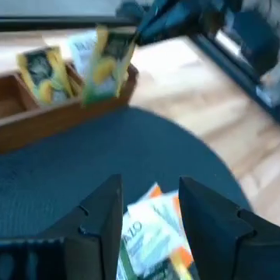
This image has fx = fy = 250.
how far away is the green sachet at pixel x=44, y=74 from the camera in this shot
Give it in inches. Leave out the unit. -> 12.8
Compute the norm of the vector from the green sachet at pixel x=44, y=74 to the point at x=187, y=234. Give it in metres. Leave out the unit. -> 0.296
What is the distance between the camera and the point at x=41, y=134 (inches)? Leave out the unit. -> 12.3
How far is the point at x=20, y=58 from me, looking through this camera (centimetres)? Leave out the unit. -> 30.2
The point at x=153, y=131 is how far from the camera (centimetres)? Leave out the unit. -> 40.9
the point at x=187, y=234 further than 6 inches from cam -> No.
